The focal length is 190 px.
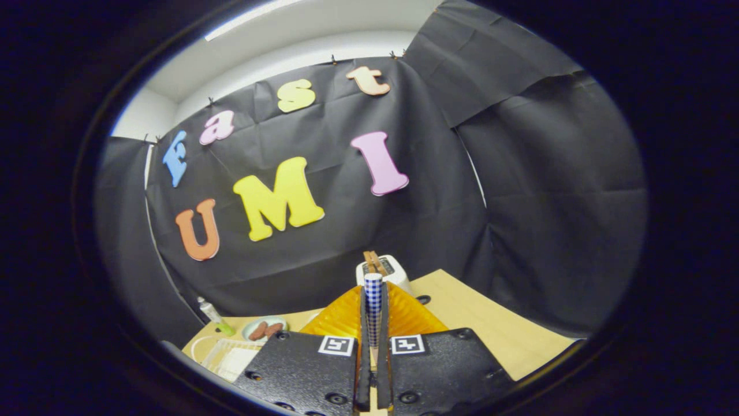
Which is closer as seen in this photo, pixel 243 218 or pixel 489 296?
pixel 243 218

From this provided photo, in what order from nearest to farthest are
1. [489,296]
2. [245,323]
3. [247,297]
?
[245,323] → [247,297] → [489,296]

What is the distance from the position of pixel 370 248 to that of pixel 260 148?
71.6cm

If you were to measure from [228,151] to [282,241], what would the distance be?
22.77 inches

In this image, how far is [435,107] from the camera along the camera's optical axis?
0.780 meters

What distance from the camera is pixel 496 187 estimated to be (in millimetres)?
690

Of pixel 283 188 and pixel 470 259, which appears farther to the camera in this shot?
pixel 470 259

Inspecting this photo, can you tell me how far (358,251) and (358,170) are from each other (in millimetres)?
383

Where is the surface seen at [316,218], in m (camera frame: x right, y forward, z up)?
(-0.238, 0.727, -0.030)

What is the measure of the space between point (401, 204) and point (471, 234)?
38.9 centimetres

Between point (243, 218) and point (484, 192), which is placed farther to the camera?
point (484, 192)

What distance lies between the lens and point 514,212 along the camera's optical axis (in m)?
0.625

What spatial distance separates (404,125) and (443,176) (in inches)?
13.28

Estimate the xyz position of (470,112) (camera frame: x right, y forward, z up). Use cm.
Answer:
(41.9, 62.2, 50.4)

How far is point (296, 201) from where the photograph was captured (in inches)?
28.22

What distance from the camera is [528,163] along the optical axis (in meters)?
0.474

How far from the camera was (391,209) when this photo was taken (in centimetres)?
78.0

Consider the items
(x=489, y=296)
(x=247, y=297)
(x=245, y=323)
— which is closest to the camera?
(x=245, y=323)

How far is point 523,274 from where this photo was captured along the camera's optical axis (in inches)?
23.52

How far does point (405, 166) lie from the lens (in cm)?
79.4

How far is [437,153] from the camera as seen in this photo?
2.617ft

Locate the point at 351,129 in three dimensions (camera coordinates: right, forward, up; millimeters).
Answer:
(-108, 767, 435)

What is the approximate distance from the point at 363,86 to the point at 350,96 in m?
0.110
